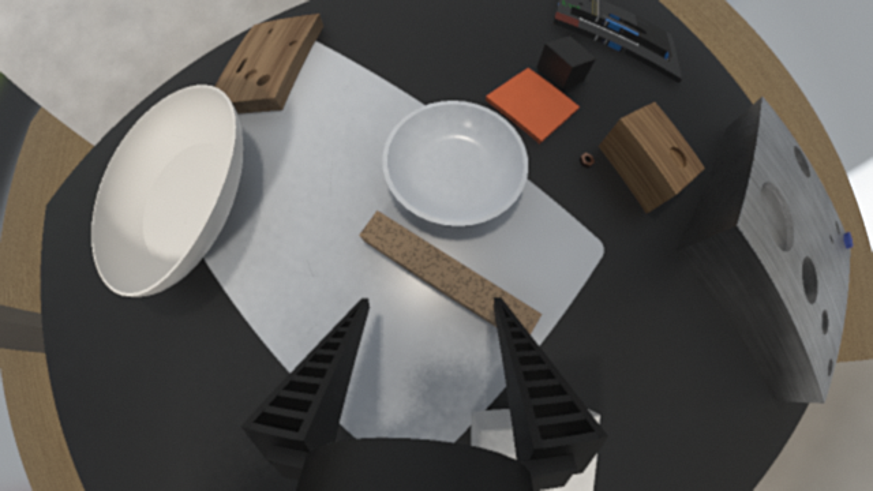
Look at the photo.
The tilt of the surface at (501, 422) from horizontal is 89 degrees.
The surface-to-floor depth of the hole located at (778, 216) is 0.3 inches.
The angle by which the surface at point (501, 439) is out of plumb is 90 degrees.
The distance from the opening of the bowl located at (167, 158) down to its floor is 1.6 inches.
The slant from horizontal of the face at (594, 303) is 0 degrees.
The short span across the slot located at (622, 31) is 0.9 inches.
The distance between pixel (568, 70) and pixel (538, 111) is 1.8 inches.
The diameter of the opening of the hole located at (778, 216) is 2.2 inches.
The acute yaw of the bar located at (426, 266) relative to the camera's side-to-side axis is 33 degrees.
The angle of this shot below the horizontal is 75 degrees.
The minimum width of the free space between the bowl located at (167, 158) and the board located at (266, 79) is 0.6 inches.
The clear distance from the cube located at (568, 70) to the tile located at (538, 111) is 0.2 inches.
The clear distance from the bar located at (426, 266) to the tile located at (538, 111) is 4.4 inches.
